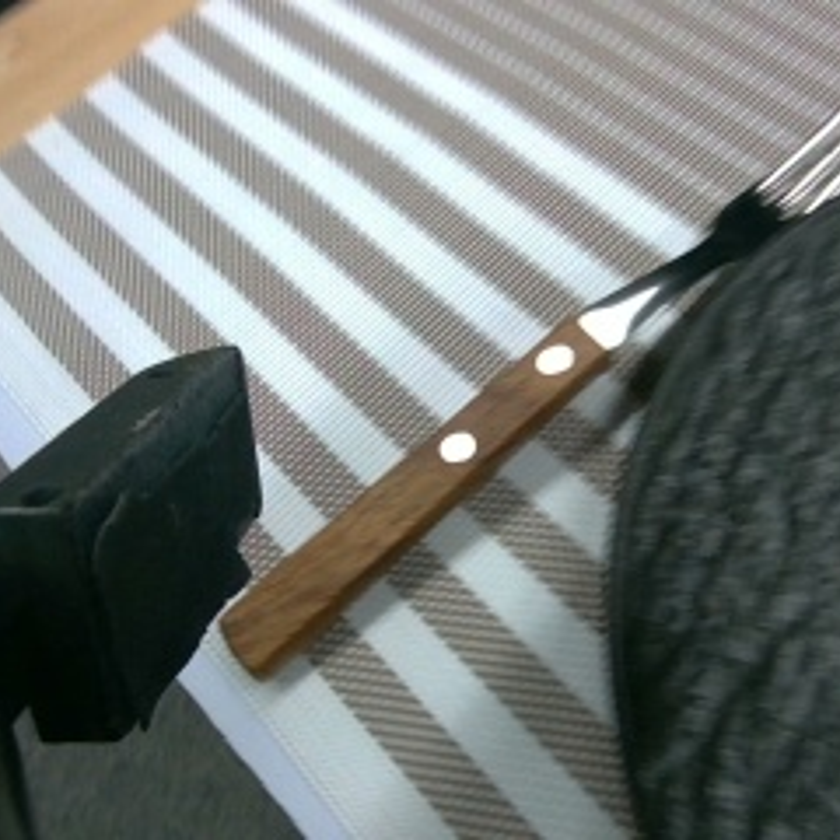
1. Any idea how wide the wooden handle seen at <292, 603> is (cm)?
1.4
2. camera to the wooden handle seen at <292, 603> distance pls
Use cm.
15.3
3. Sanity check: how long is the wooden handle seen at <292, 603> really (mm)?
99
